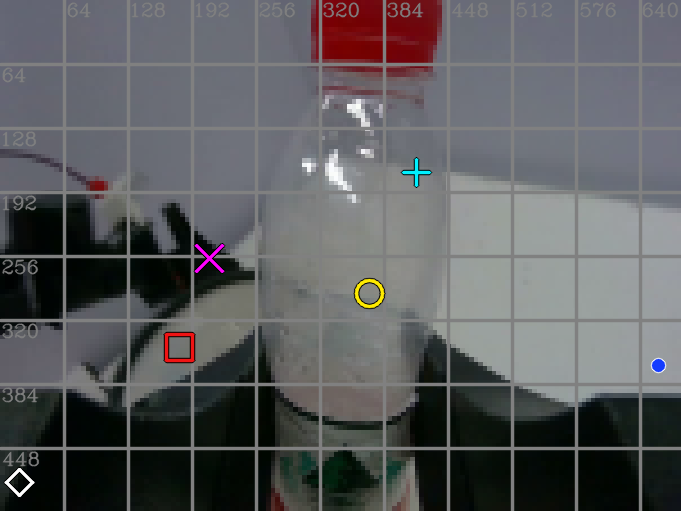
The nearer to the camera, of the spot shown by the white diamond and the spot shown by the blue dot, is the spot shown by the white diamond.
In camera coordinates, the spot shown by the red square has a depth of 408 millimeters.
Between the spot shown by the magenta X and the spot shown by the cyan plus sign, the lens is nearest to the spot shown by the cyan plus sign.
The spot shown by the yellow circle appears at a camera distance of 96 millimeters.
